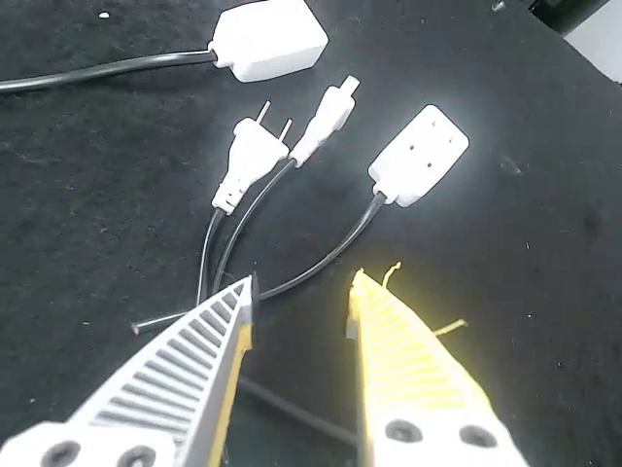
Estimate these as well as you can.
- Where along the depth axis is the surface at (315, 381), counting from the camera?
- about 6.8 inches
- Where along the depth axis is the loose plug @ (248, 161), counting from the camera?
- about 7.2 inches
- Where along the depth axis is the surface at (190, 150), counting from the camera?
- about 7.3 inches
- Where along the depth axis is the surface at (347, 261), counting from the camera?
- about 7.8 inches
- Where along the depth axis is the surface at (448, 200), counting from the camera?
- about 9.3 inches
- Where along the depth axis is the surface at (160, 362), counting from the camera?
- about 3.6 inches
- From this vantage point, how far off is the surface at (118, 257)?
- about 6.3 inches
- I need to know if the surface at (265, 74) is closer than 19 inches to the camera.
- yes
